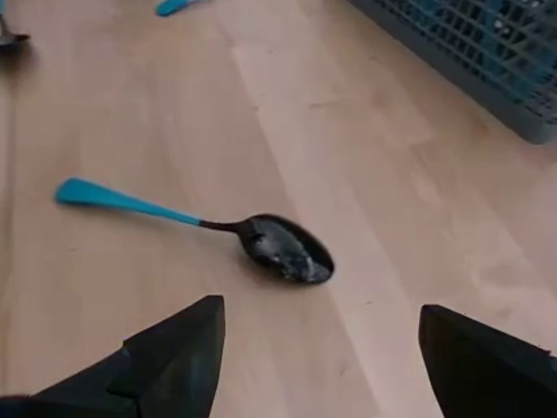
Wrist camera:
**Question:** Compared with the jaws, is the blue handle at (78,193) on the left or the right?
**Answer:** I'd say left.

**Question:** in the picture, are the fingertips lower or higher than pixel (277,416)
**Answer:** The fingertips are higher in the picture.

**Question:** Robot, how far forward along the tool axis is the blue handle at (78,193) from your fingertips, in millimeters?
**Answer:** Around 187 millimeters forward.

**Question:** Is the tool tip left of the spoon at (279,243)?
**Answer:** No.

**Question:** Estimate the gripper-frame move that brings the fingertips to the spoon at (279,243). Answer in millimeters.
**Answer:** Move 16 millimeters left, 43 millimeters down and 155 millimeters forward.

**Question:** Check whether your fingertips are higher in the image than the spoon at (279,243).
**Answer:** No.

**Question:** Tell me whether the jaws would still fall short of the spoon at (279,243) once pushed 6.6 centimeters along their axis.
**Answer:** Yes.

